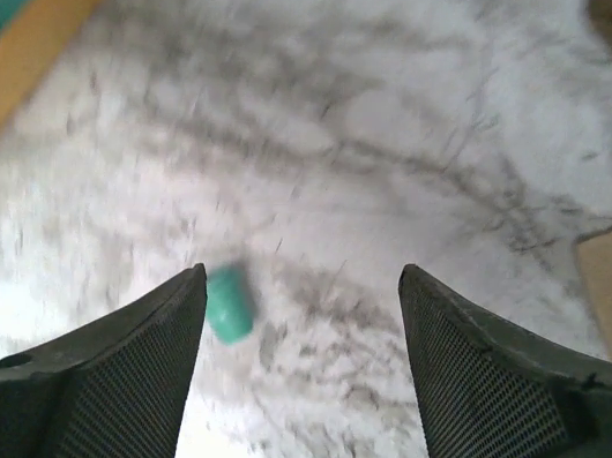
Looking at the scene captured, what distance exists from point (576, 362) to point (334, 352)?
0.846ft

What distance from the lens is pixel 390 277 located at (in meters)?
0.328

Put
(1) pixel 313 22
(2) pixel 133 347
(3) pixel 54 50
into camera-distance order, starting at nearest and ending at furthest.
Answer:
(2) pixel 133 347 → (3) pixel 54 50 → (1) pixel 313 22

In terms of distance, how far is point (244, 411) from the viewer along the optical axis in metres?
0.313

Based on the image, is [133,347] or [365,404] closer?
[133,347]

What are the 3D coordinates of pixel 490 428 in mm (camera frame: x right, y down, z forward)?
(31, 34, 76)

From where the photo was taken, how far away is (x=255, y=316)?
318mm

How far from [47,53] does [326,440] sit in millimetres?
321

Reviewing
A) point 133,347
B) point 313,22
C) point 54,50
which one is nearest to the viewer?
point 133,347

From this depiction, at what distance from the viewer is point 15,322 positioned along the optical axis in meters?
0.303

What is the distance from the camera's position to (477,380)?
0.268ft

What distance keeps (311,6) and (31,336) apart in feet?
1.000

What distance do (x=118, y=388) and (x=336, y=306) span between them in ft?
0.819

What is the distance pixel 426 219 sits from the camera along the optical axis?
33.3 cm

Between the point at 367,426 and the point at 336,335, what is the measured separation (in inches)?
2.68

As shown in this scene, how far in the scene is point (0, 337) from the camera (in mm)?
302

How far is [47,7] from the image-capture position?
0.263m

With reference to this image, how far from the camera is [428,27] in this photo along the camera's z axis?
34.3 centimetres

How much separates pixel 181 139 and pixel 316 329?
0.165 metres

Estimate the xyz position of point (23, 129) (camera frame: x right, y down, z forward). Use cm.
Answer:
(-19.5, -6.8, 31.1)

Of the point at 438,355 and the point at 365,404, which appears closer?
the point at 438,355

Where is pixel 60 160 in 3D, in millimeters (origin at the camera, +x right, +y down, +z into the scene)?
(-169, -47, 312)

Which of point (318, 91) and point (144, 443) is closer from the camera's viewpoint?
point (144, 443)
